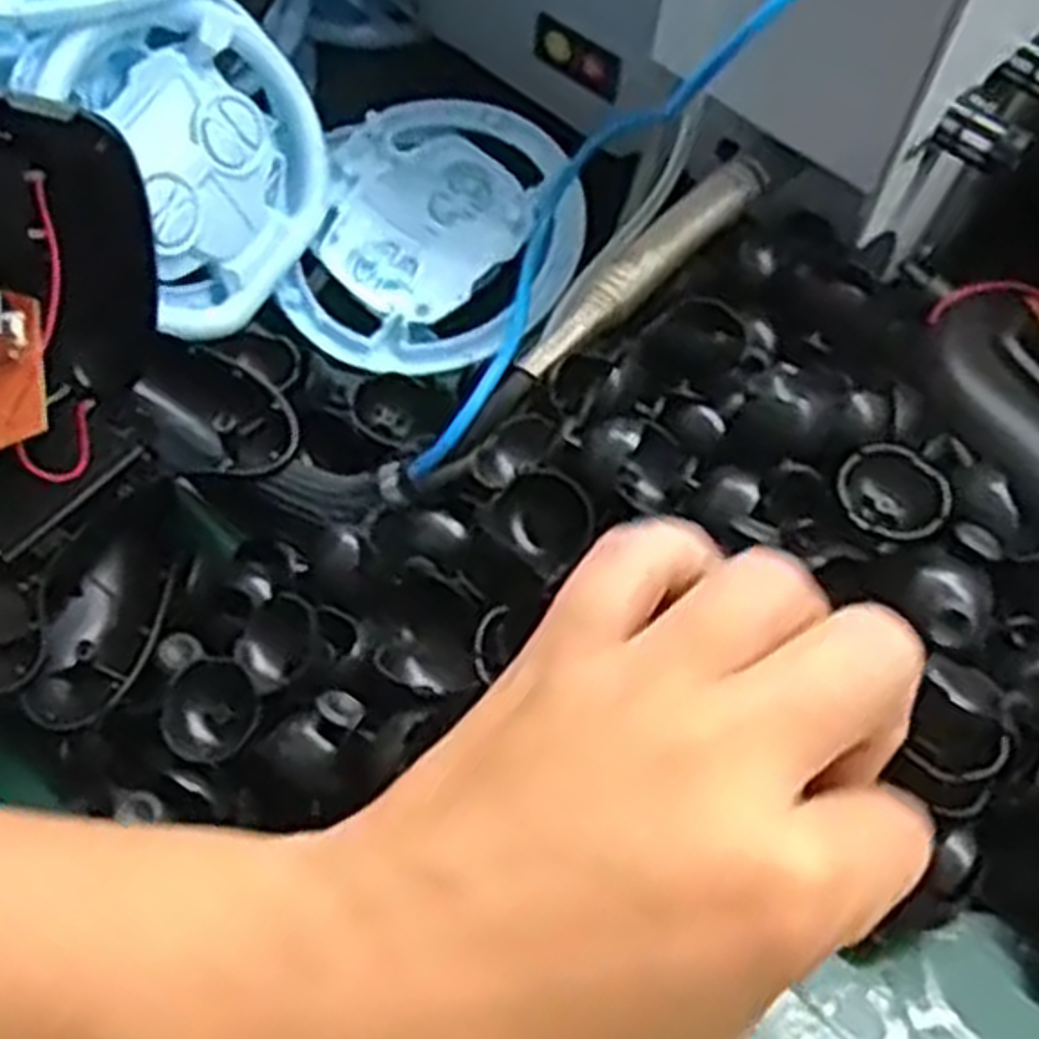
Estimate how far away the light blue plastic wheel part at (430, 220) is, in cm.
44.6
